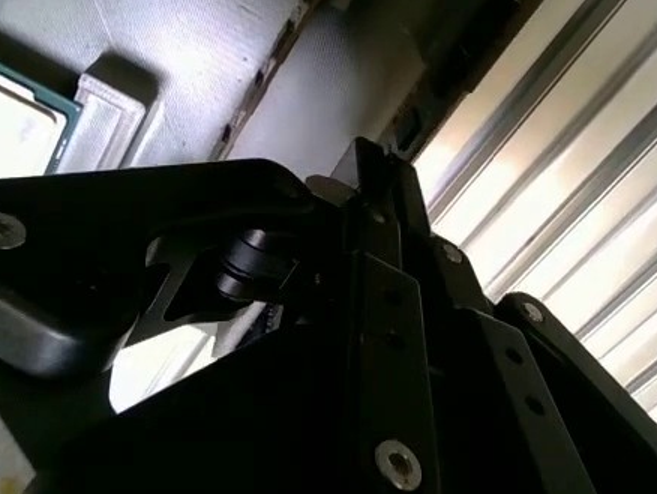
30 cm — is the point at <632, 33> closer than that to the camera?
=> yes
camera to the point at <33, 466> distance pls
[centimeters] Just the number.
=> 6.3
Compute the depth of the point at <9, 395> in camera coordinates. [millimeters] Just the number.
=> 69
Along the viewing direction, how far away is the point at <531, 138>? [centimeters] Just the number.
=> 17.3
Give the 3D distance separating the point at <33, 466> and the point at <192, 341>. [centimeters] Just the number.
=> 15.9
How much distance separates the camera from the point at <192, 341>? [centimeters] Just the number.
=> 22.0
